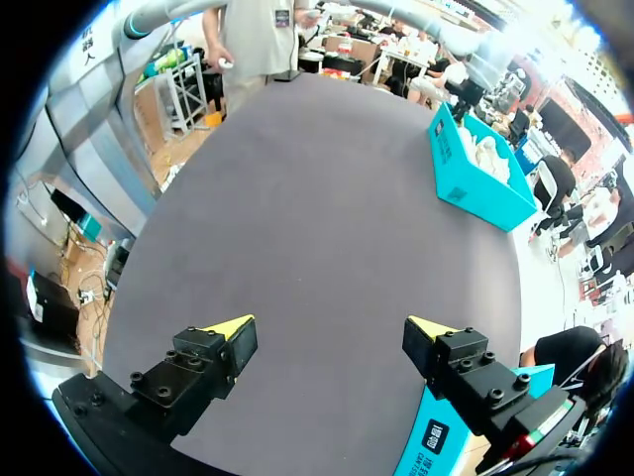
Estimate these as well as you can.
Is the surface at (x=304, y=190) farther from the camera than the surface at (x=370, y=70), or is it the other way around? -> the surface at (x=370, y=70)
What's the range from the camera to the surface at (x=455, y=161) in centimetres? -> ~40.9 centimeters
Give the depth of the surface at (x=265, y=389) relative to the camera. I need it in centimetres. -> ~25.5 centimeters
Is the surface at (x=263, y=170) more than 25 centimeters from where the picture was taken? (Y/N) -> Y
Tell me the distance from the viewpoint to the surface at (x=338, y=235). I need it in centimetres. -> ~38.5 centimeters
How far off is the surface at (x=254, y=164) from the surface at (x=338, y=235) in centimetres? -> ~25.8 centimeters
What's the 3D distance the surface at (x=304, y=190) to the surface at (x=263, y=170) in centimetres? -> ~11.2 centimeters
